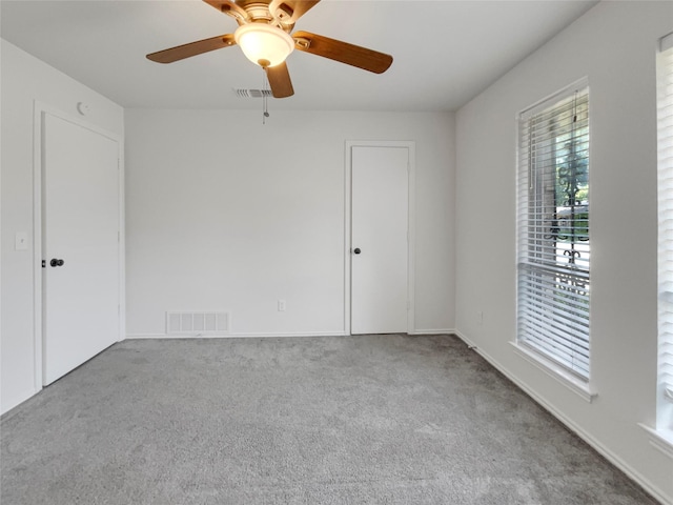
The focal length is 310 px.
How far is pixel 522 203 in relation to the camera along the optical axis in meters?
2.43

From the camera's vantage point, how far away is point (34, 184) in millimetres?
2299

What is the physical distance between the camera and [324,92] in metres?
2.89

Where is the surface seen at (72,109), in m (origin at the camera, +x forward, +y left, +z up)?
(2.66, 2.25, 1.21)

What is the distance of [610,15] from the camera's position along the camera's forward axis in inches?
64.7

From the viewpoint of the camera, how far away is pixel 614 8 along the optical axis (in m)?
1.62

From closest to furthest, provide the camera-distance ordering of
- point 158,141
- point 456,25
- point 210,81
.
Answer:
point 456,25, point 210,81, point 158,141

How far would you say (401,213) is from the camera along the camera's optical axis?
3.49 m

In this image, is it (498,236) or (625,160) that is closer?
(625,160)

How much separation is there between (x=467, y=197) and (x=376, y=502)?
2.77 meters

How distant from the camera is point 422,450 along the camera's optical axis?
67.4 inches

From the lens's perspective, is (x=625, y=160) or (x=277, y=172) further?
(x=277, y=172)

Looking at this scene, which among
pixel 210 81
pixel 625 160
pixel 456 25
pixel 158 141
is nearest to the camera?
pixel 625 160

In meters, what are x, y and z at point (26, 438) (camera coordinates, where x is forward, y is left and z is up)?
(1.81, 1.80, -1.08)

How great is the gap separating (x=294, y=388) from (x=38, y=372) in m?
1.92

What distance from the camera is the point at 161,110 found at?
3322mm

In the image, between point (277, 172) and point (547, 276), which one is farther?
point (277, 172)

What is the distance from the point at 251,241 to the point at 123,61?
183 centimetres

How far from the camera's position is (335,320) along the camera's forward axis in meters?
3.50

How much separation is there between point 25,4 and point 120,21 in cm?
46

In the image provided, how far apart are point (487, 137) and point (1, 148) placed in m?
3.71

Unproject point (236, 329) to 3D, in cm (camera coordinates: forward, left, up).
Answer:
(344, 111, -85)

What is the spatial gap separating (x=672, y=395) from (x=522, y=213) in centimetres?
141
